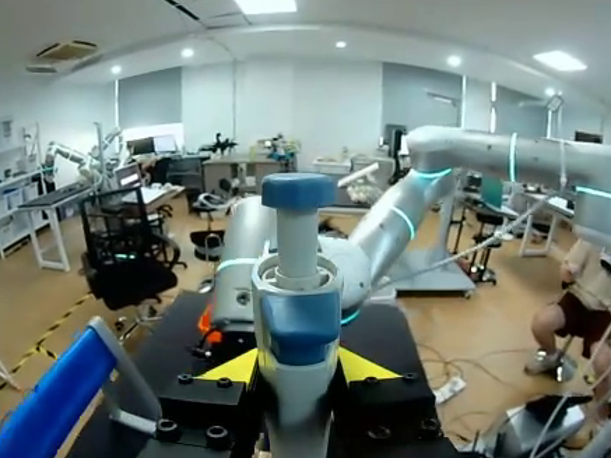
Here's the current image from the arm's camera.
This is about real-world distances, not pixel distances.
Let me check the distance from the point at <387, 60> to the point at <346, 331>. Say it as you would aloud.
Answer:
Seventeen feet
distance from camera to the point at <126, 310>? Say it as you would aloud.
Answer:
Six feet
Determine the distance from the point at <276, 133> to the point at <410, 264>. Say it as you would aloud.
Answer:
Twelve feet
The point at <410, 264> closer than the point at <387, 60>? (Y/N)
Answer:
Y
What's the 3D distance the point at <358, 57> to the point at <73, 291>? Say it as you would aloud.
Answer:
Eighteen feet
